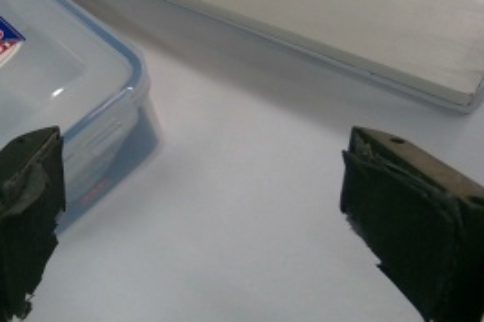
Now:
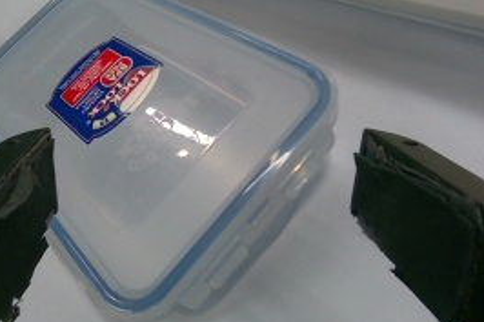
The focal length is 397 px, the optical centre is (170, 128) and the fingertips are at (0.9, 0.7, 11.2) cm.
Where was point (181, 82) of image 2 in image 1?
[34, 55]
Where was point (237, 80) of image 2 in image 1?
[77, 58]
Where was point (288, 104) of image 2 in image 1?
[109, 79]
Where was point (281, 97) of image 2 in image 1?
[104, 73]
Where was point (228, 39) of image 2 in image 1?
[81, 25]
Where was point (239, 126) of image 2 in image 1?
[67, 94]
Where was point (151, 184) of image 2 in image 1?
out of view
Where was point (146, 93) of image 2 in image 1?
[5, 61]
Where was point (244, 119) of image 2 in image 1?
[72, 89]
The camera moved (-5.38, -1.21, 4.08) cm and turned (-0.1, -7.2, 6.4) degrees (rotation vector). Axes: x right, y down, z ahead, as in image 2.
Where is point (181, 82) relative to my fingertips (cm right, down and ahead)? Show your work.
Match in image 1: (34, 55)
Lens distortion: small
Corrected for the turn = (34, 55) rotated by (0.1, 7.2, -6.4) degrees = (81, 69)
Shift in x = 81 - 181 = -100 px
Pixels from centre = 81 - 170 = -89 px
Depth = (focal length · move right - pixels from centre · move ahead) / shift = (397 · (-5.38) - (-89) · 4.08) / (-100) = (-2135.86 - (-363.12)) / (-100) = -1772.74 / (-100) = 17.7 cm
Right of the camera = (x - centre x) · depth / focal length = (181 - 170) · 17.7 / 397 = 0.5 cm
Down from the camera = (y - centre y) · depth / focal length = (82 - 128) · 17.7 / 397 = -2.1 cm
Offset = (right, down, depth) - fingertips = (0.5, -2.1, 17.7) - (0.9, 0.7, 11.2) = (-0.4, -2.8, 6.5) cm
Would closing now pinch that exact spot? no
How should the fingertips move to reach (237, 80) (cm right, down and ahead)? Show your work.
Match in image 1: (77, 58)
Lens distortion: small
Corrected for the turn = (77, 58) rotated by (0.1, 7.2, -6.4) degrees = (121, 67)
Shift in x = 121 - 237 = -116 px
Pixels from centre = 121 - 170 = -49 px
Depth = (focal length · move right - pixels from centre · move ahead) / shift = (397 · (-5.38) - (-49) · 4.08) / (-116) = (-2135.86 - (-199.92)) / (-116) = -1935.94 / (-116) = 16.7 cm
Right of the camera = (x - centre x) · depth / focal length = (237 - 170) · 16.7 / 397 = 2.8 cm
Down from the camera = (y - centre y) · depth / focal length = (80 - 128) · 16.7 / 397 = -2.0 cm
Offset = (right, down, depth) - fingertips = (2.8, -2.0, 16.7) - (0.9, 0.7, 11.2) = (1.9, -2.7, 5.5) cm
Would closing now pinch that exact spot? no
